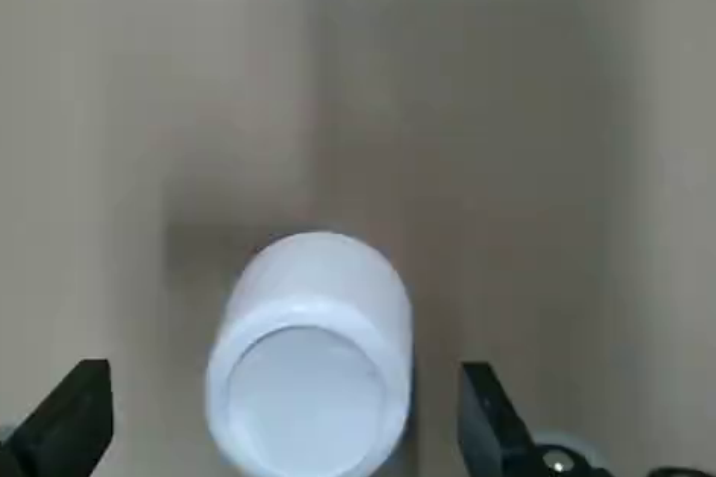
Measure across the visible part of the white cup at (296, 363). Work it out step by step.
Real size: about 5.6 cm
Opposite edges: (209, 363), (411, 363)
Size in pixels = 411 - 209 = 202 px
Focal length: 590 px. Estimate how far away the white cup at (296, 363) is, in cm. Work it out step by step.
Depth = focal length * real size / size in pixels = 590 * 5.6 / 202 = 16.4 cm
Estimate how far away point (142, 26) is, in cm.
24.3
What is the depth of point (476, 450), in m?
0.120
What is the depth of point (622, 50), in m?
0.235
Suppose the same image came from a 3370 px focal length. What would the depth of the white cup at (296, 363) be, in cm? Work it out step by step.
Depth = focal length * real size / size in pixels = 3370 * 5.6 / 202 = 93.4 cm
